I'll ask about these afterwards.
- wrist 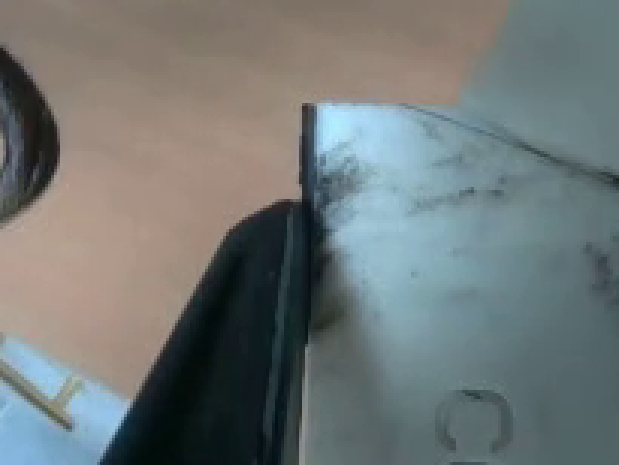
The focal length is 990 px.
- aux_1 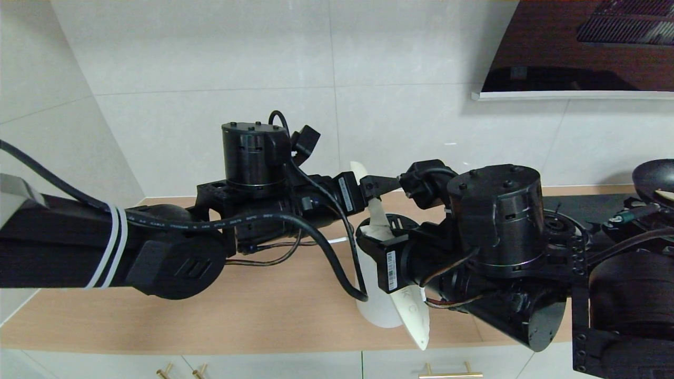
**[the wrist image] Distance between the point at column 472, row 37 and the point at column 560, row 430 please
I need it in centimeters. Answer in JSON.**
{"result_cm": 48.3}

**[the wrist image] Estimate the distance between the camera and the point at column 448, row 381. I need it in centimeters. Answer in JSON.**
{"result_cm": 12.1}

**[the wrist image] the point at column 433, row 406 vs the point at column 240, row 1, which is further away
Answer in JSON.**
{"result": "point at column 240, row 1"}

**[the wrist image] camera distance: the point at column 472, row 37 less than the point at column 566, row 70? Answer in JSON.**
{"result": false}

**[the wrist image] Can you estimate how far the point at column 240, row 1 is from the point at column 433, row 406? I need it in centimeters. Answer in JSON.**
{"result_cm": 54.7}

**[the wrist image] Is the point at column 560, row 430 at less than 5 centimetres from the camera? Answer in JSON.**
{"result": false}

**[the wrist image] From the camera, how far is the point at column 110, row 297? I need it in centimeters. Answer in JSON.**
{"result_cm": 52.8}

